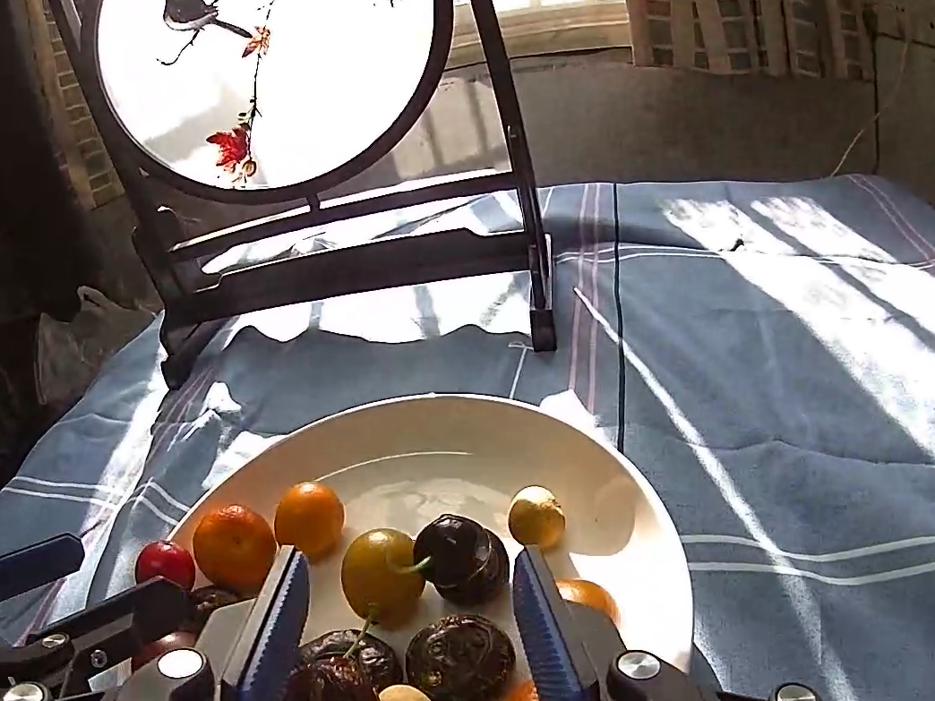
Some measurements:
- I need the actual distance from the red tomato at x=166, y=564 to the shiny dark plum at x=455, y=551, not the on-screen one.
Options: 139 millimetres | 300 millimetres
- 139 millimetres
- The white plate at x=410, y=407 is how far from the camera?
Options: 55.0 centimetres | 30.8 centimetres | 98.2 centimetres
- 30.8 centimetres
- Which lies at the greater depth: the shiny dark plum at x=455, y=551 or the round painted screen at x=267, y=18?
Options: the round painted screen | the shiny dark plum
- the round painted screen
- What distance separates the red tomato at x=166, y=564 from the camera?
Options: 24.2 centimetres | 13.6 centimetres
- 24.2 centimetres
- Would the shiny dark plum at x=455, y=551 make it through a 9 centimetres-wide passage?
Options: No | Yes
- Yes
